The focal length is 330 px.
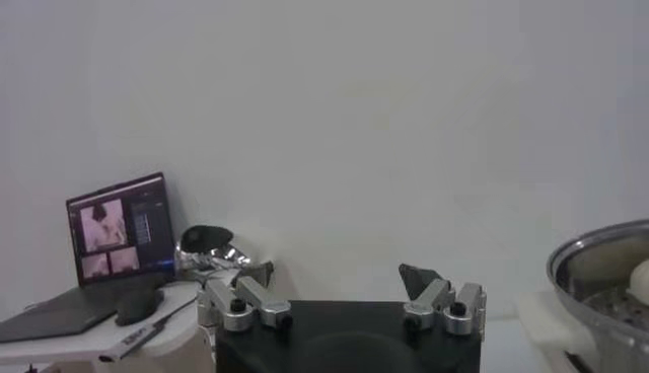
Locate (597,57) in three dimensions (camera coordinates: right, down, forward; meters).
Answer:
(0.452, -0.217, 0.549)

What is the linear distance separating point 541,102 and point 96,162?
1088mm

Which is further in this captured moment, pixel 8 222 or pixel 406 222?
pixel 8 222

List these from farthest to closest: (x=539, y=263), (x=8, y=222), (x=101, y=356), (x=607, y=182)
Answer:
(x=8, y=222)
(x=539, y=263)
(x=607, y=182)
(x=101, y=356)

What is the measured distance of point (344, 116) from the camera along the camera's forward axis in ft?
2.298

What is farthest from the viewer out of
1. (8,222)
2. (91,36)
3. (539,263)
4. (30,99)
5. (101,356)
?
(8,222)

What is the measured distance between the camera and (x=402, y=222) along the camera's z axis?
68.8 cm

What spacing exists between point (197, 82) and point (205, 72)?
33 millimetres

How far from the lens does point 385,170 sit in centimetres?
68.7

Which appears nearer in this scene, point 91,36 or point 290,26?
point 290,26

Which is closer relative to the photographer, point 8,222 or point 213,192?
point 213,192

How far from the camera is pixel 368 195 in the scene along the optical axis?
2.307ft

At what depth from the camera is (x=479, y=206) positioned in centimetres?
63.9

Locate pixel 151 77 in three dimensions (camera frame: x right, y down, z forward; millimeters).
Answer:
(-444, -280, 841)

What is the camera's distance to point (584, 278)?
1.244 feet

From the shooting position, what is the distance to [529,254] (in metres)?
0.621

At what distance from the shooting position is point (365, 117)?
0.687m

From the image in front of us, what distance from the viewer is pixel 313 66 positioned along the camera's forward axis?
0.709 metres

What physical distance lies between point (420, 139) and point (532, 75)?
0.220 m

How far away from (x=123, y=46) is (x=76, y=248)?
23.29 inches

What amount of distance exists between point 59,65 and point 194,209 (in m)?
0.586

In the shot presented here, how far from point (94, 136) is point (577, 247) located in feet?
3.622

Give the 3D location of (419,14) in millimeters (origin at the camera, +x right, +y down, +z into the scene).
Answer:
(178, -330, 632)
